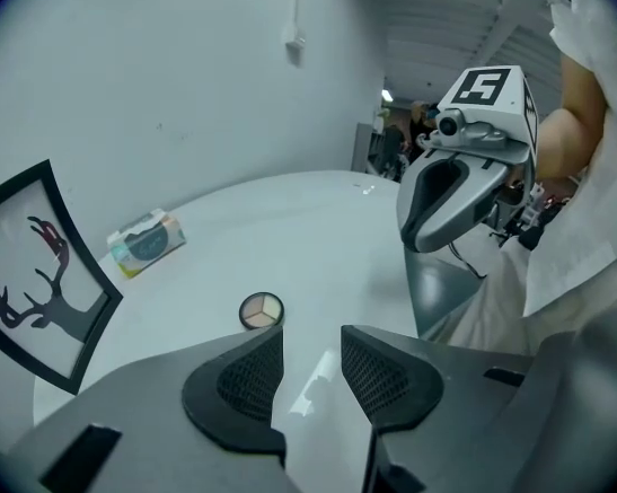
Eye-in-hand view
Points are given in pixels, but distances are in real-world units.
- the spot at pixel 309,319–the spot at pixel 381,314 distance: 9.1 centimeters.
- nearer item, the spot at pixel 309,131 vs the compact at 261,311: The compact at 261,311.
- the spot at pixel 322,342 depth from viewpoint: 16.7 centimeters.
- farther object (the spot at pixel 368,389 | the spot at pixel 291,239): The spot at pixel 291,239.
- lens-to-spot at pixel 381,314 distance: 19.6 centimeters.
- depth reading for the spot at pixel 217,168: 46.9 centimeters.
- dist the compact at 261,311 to the spot at pixel 322,342: 7.3 centimeters.
- measured distance the spot at pixel 309,131 to the spot at pixel 217,168: 56.3 centimeters.
